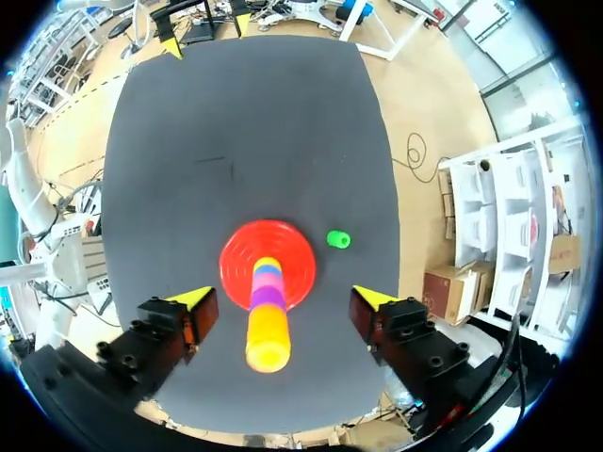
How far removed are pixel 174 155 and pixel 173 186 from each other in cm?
6.5

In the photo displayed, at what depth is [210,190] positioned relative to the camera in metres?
0.345

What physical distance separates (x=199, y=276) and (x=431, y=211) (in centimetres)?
145.9

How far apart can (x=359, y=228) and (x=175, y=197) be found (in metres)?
0.361

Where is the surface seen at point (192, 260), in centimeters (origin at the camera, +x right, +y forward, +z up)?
(-18.5, 34.0, -7.6)

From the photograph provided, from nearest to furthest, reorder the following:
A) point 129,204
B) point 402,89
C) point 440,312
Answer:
point 129,204, point 440,312, point 402,89

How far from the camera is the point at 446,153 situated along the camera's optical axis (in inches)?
46.69

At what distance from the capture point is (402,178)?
45.27 inches

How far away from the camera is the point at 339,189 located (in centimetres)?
36.7

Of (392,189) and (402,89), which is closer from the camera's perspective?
(392,189)

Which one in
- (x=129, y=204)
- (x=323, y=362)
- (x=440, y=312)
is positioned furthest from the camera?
(x=440, y=312)

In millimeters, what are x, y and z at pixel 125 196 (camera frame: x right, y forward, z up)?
(-360, 323, 53)

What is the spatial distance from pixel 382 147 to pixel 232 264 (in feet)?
1.250

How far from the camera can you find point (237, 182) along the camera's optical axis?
0.350 metres

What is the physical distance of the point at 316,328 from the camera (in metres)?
0.361

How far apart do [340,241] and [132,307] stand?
484 mm

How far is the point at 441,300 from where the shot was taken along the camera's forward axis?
1021mm

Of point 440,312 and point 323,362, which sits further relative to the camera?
point 440,312

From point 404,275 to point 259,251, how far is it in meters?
1.227

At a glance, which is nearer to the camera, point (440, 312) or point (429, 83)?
point (440, 312)

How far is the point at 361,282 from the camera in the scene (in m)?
0.369

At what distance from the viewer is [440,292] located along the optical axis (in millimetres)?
1037

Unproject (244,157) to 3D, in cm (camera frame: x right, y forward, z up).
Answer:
(-8.6, 35.1, 11.6)
